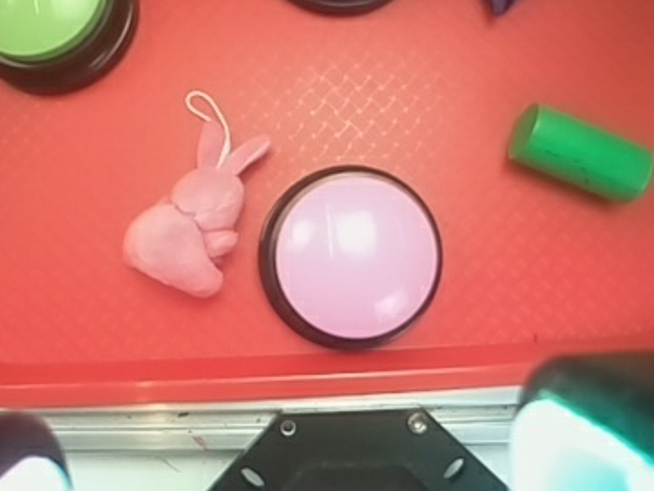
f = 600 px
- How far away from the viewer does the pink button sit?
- About 27.8 centimeters.
